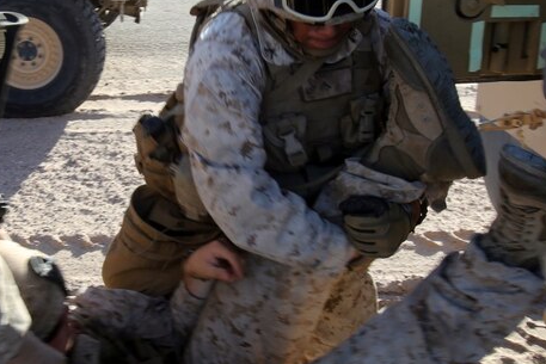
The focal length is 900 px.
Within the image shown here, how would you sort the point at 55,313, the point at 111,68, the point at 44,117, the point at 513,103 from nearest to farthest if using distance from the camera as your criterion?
the point at 55,313 → the point at 513,103 → the point at 44,117 → the point at 111,68

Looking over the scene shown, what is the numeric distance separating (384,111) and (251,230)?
21.1 inches

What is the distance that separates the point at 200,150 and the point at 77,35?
3799mm

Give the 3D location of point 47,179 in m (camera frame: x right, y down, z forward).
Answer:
(-1.20, -0.01, 4.70)

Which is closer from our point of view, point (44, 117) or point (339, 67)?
point (339, 67)

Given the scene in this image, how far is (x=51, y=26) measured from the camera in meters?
5.68

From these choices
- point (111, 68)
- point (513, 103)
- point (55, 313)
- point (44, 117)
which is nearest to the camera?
point (55, 313)

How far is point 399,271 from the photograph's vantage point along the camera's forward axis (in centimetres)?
386

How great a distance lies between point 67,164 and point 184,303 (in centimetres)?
254

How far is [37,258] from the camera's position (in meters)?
2.11

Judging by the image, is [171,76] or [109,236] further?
[171,76]

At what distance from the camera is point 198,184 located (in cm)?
220

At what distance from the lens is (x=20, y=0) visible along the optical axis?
575 cm

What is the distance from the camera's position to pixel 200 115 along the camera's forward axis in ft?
7.04

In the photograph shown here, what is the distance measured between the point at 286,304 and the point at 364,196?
14.6 inches

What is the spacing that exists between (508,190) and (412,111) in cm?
54

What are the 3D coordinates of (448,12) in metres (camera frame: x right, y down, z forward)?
(0.58, -0.57, 3.06)

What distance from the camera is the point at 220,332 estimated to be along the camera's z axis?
243 centimetres

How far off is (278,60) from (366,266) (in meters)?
0.78

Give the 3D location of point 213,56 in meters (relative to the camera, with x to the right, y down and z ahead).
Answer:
(-0.14, -0.30, 2.16)

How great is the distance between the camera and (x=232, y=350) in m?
2.42

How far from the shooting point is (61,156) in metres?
5.02

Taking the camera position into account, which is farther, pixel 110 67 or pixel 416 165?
pixel 110 67
